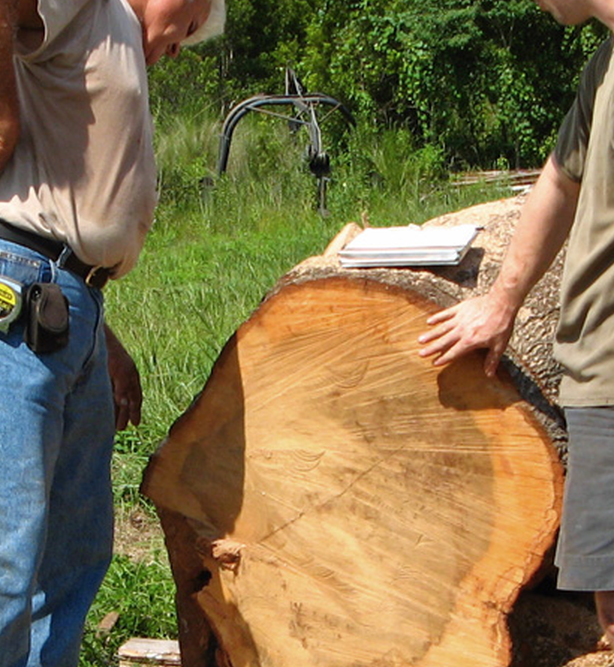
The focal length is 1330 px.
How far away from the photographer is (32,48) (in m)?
2.69

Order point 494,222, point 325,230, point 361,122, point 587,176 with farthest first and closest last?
point 361,122 → point 325,230 → point 494,222 → point 587,176

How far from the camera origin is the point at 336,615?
10.6 feet

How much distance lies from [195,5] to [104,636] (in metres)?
1.84

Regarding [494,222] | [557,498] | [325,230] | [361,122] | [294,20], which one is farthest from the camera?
[294,20]

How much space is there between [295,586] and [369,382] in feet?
1.85

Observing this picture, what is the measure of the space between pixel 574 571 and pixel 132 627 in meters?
1.87

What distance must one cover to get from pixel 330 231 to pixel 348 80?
19.7 ft

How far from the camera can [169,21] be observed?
2968mm

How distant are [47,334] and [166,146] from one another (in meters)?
11.0

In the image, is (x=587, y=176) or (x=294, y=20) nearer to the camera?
(x=587, y=176)

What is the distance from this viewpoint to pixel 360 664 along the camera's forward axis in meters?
3.21

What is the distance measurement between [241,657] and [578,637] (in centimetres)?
84

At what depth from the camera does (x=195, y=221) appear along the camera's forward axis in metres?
11.7

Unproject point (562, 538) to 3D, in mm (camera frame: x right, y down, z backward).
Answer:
(491, 395, -2534)

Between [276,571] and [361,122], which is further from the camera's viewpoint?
[361,122]

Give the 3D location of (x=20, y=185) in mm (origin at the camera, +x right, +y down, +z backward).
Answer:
(-588, -303, -2748)

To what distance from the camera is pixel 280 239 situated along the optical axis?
9.90m

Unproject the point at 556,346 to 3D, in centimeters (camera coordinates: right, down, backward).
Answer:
(49, 3, -260)

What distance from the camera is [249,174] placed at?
42.0 feet

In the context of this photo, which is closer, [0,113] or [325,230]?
[0,113]

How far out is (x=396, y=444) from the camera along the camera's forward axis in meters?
3.11

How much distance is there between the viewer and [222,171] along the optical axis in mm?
12570
